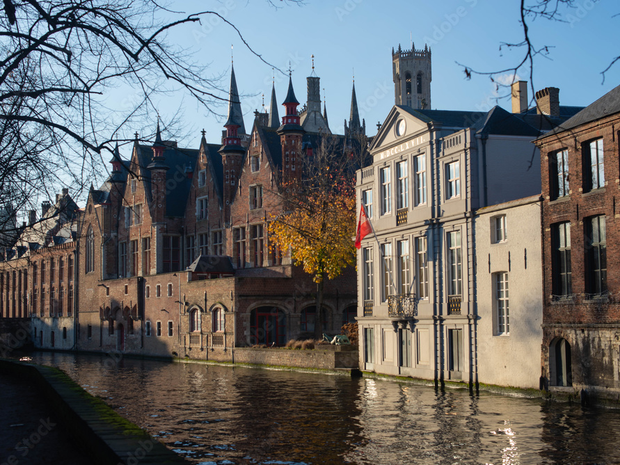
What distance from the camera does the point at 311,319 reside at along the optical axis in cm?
4485

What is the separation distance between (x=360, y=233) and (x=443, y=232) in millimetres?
4993

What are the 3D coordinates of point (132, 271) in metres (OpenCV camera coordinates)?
(-13.94, 3.03, 60.98)

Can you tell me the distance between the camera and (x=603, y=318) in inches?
818

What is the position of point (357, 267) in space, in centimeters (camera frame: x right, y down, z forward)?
(209, 156, 3443)

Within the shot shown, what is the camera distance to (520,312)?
24.1 meters

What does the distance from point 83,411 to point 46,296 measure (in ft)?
225

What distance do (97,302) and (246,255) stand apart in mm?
20712

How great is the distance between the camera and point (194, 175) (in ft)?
180

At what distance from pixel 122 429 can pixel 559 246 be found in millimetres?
16282

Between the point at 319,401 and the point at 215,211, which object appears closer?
the point at 319,401

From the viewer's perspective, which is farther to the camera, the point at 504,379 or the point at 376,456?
the point at 504,379

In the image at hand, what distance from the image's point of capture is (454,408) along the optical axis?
21316 mm

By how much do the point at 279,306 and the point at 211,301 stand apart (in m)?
4.45

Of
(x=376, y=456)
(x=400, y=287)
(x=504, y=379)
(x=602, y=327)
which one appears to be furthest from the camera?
(x=400, y=287)

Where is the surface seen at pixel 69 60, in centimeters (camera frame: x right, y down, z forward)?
(-253, -181, 815)

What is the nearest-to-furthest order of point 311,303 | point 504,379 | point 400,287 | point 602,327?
point 602,327, point 504,379, point 400,287, point 311,303

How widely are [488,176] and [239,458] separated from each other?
51.5 ft

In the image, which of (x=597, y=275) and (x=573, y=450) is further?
(x=597, y=275)

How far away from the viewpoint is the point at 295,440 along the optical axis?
652 inches

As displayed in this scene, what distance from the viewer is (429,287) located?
28836 mm

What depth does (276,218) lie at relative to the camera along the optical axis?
4139cm

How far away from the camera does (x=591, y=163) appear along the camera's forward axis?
21.9 metres
